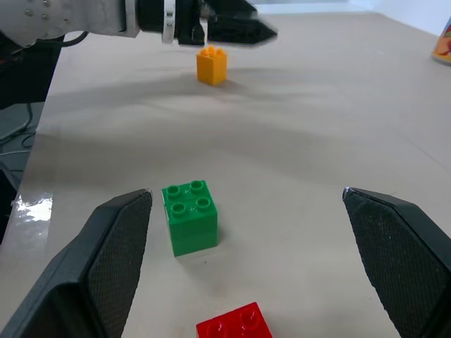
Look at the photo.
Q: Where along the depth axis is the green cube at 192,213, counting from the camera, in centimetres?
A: Around 17 cm
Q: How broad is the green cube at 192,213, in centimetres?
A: Around 3 cm
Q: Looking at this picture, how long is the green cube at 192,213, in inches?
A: Around 2 in
